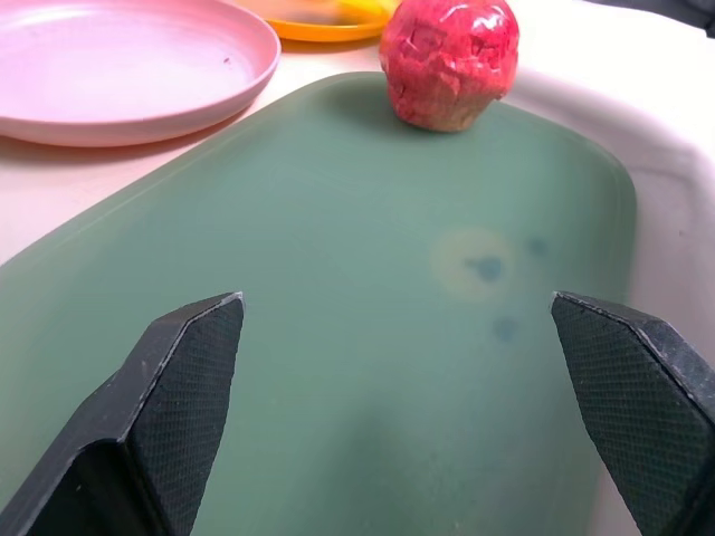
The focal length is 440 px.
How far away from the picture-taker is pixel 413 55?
23.4cm

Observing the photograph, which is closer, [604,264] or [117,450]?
[117,450]

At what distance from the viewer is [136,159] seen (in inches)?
8.70

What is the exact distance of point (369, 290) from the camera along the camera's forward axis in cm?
17.2

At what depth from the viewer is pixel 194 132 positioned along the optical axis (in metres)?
0.24

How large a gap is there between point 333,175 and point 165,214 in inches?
3.21

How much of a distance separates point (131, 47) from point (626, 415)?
34.9cm

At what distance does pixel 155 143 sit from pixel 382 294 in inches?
5.97

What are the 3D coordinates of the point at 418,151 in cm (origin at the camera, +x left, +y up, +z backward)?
(-3.4, 6.6, -24.7)

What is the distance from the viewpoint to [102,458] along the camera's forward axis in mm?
56

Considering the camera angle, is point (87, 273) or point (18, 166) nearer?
point (87, 273)

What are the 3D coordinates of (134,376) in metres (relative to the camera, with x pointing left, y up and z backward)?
(0.033, -0.016, -0.065)

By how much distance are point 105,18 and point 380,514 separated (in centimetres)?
37.0

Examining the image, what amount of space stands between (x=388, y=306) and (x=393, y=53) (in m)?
0.15

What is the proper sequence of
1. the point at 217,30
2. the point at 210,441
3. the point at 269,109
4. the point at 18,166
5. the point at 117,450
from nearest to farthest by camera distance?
1. the point at 117,450
2. the point at 210,441
3. the point at 18,166
4. the point at 269,109
5. the point at 217,30

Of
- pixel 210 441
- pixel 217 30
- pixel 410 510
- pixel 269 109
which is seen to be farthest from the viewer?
pixel 217 30

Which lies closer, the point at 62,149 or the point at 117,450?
the point at 117,450

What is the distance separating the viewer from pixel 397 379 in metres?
0.15

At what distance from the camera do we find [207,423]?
3.07 inches

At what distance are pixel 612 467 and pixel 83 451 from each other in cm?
8.5

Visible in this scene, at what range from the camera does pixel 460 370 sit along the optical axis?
0.15m

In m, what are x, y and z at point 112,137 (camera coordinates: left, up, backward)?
(0.118, 0.064, -0.210)

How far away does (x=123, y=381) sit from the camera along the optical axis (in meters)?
0.06
